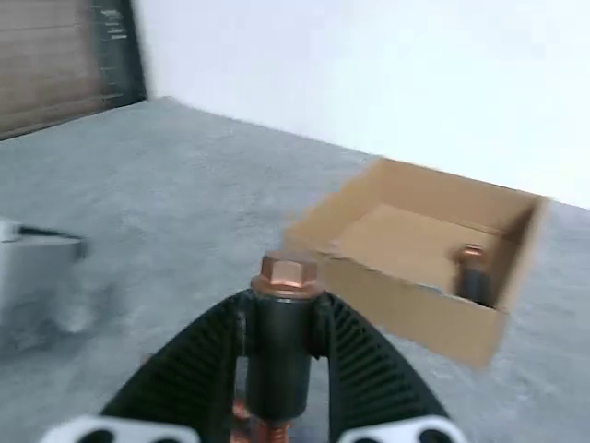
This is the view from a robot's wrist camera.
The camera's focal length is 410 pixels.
The copper hex-headed bolt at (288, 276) is the target. Which way does the box at (383, 237) have to move in the image to reach it, right or left? left
If the gripper picked up the box at (383, 237), would it bring it closer to the camera or farther from the camera to place it at the copper hex-headed bolt? closer
Is the copper hex-headed bolt less wide than 0.04 meters? (Y/N) Y
